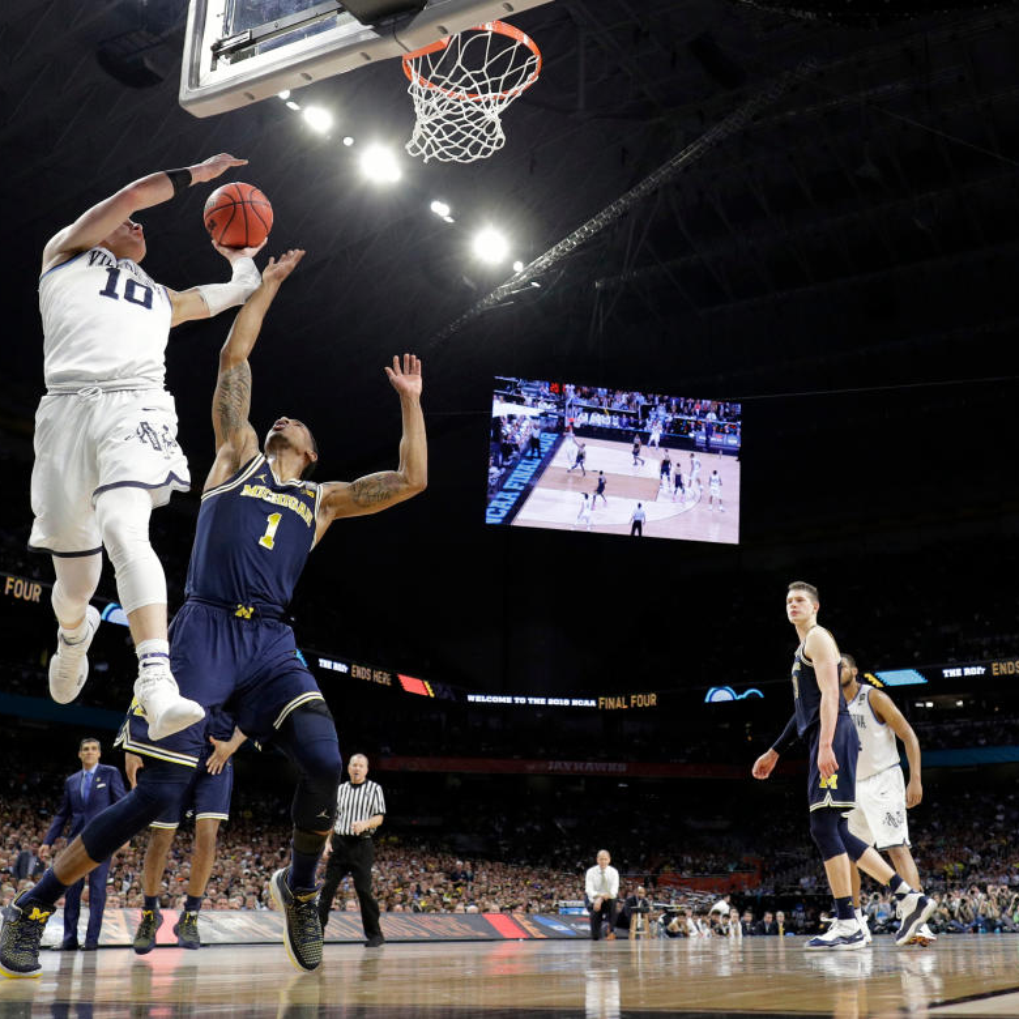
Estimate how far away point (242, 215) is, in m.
4.672
